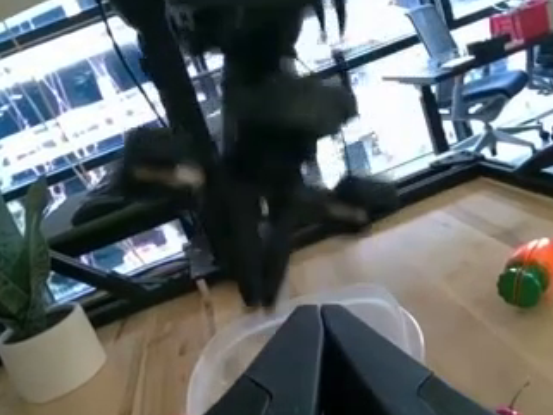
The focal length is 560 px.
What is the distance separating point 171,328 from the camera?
694 mm

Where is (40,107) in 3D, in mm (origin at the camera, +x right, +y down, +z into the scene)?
(-1454, -612, 3455)

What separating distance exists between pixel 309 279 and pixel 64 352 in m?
0.296

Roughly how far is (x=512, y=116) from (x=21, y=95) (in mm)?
3026

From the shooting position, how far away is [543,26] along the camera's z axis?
103.41 inches

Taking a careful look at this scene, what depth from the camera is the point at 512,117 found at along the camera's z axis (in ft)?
11.565

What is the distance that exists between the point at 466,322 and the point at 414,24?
3.141 m

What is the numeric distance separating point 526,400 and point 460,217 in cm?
37.1

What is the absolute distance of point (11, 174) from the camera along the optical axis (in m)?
3.503

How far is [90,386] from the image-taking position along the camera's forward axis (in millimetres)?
610

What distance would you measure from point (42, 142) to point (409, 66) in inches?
90.97

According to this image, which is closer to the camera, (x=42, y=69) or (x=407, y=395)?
(x=407, y=395)

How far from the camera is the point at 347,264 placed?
692mm

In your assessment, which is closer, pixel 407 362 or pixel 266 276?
pixel 407 362

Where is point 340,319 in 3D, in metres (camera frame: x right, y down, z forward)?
(0.011, 0.019, 0.096)

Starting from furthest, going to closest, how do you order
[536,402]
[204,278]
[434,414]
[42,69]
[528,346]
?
[42,69] → [204,278] → [528,346] → [536,402] → [434,414]

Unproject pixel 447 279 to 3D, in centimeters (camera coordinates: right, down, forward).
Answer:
(16.9, 7.2, 55.7)

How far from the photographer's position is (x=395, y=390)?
70 mm

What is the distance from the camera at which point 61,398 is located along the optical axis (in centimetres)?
60.5

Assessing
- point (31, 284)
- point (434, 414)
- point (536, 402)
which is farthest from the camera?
point (31, 284)

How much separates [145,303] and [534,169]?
55.9 centimetres

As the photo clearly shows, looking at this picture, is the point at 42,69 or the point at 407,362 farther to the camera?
the point at 42,69

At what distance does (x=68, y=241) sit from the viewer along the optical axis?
1.184 meters
